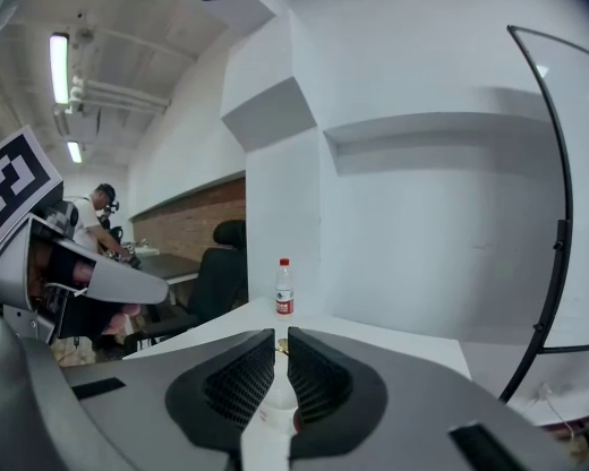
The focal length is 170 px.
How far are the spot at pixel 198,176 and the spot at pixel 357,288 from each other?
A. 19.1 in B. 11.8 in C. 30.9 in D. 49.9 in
D
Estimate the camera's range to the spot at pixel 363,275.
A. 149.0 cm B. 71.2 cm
B
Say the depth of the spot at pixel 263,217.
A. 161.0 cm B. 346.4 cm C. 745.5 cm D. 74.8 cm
D
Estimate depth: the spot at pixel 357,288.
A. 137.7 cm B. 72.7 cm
B
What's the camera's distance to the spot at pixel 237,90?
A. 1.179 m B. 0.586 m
B
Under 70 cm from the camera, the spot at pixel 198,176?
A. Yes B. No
B
